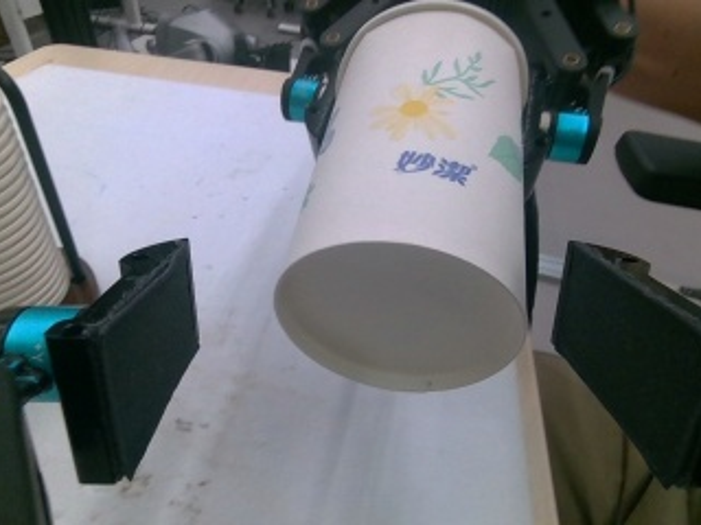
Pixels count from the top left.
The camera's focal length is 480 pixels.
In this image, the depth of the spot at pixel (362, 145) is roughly 12 cm.
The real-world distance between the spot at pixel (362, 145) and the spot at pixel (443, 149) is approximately 2 cm.
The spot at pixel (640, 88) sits 32 cm from the camera.
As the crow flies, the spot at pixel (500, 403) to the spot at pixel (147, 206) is 27 cm.
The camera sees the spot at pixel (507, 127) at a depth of 13 cm.
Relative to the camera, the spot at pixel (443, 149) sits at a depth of 11 cm.
